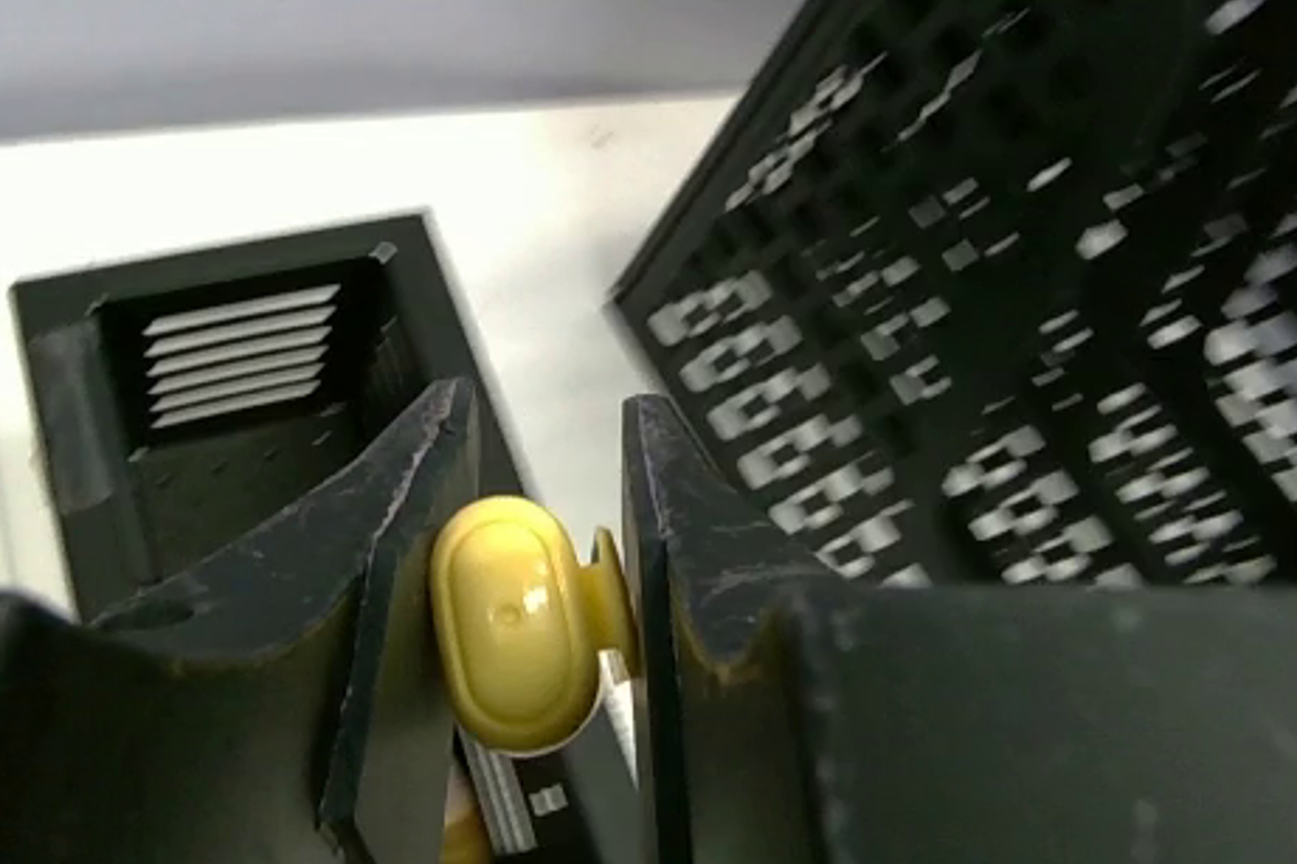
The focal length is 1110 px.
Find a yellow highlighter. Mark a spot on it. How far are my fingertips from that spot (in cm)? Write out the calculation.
Where the fingertips would meet: at (552, 417), depth ~ 14.9 cm
Yellow highlighter: at (521, 617), depth ~ 10.5 cm
Ahead = object depth - fingertip depth = 10.5 - 14.9 = -4.4 cm
Right of the fingertips ~ -0.1 cm
Down from the fingertips ~ 1.4 cm
Distance = sqrt(ahead**2 + right**2 + down**2) = sqrt((-4.4)**2 + (-0.1)**2 + 1.4**2) = 4.6 cm
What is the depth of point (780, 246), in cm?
36.7
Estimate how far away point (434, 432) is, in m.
0.12
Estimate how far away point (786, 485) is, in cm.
40.8
